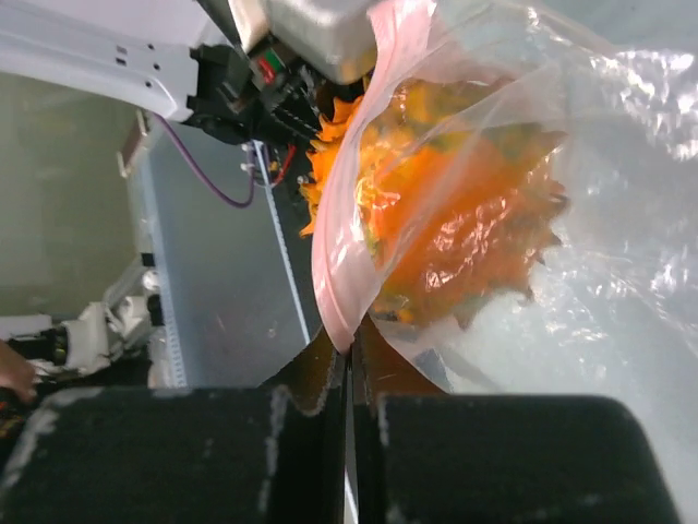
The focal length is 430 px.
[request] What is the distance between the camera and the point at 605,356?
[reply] 29.7cm
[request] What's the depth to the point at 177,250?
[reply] 77.1cm
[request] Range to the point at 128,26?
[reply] 69.4cm
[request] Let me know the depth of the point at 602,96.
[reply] 29.9cm
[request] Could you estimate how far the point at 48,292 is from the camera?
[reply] 183.6cm
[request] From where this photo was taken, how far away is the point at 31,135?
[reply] 155.8cm
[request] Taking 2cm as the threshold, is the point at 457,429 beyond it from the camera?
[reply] yes
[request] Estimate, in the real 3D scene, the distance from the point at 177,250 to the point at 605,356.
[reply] 68.9cm
